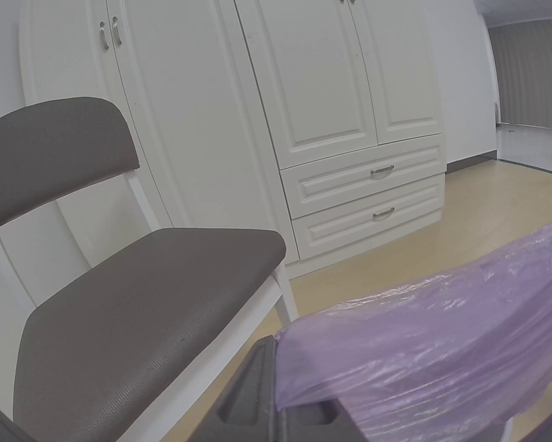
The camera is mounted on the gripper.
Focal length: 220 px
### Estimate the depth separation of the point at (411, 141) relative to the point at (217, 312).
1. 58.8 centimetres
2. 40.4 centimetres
1

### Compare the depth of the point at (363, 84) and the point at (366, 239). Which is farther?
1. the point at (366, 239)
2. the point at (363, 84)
1

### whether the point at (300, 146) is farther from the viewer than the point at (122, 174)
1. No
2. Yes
2

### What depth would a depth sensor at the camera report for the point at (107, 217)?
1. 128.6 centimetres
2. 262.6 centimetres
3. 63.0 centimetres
3

